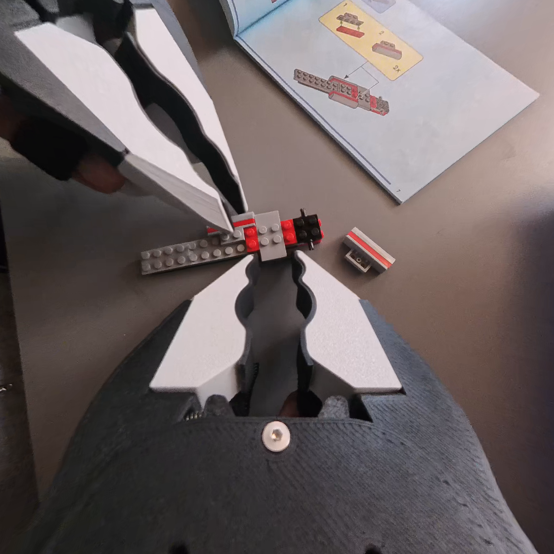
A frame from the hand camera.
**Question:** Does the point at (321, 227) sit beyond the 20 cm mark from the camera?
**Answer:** Nope

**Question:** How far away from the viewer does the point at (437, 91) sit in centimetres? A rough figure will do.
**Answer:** The point at (437, 91) sits about 17 cm away.

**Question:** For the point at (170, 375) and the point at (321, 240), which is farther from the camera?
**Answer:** The point at (321, 240) is deeper.

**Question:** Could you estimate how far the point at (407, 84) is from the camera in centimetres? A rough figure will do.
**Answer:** I'd say 17 cm.

